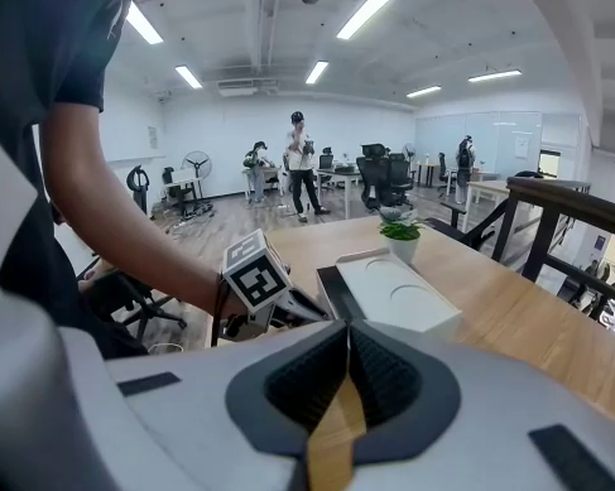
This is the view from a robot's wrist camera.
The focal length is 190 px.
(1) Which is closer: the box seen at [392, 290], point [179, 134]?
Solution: the box seen at [392, 290]
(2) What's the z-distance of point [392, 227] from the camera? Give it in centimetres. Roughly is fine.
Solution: roughly 46 cm
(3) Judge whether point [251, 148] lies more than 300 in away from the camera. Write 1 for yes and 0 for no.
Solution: 0
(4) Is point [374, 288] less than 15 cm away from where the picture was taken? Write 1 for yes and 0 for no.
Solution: 0
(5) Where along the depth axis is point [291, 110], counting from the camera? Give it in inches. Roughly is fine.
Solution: roughly 180 in
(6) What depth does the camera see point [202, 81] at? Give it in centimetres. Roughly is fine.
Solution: roughly 355 cm
